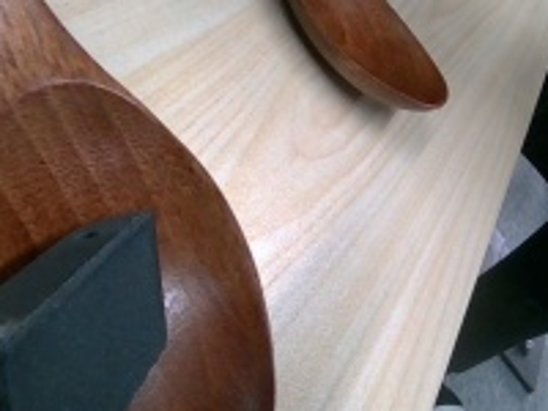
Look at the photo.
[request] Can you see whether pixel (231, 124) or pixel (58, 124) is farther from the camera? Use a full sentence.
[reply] From the camera's viewpoint, the farther of pixel (231, 124) and pixel (58, 124) is pixel (231, 124).
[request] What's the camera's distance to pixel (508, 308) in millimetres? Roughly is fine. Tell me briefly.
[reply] The camera is separated from pixel (508, 308) by 410 mm.
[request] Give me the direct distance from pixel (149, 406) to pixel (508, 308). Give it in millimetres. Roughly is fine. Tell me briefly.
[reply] The Euclidean distance from pixel (149, 406) to pixel (508, 308) measures 376 mm.
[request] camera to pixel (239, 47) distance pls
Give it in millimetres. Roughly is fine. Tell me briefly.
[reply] The scene depth at pixel (239, 47) is 151 mm.
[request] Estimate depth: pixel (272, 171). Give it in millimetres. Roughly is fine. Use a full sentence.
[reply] As far as I can tell, pixel (272, 171) is 142 mm from the camera.
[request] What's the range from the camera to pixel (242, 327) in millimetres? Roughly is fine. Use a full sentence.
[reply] The estimated depth of pixel (242, 327) from the camera is 98 mm.
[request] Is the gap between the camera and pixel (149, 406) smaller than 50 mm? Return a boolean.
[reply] false
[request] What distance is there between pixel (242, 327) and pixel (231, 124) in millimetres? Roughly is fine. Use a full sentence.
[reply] A straight line from pixel (242, 327) to pixel (231, 124) would be 56 mm long.
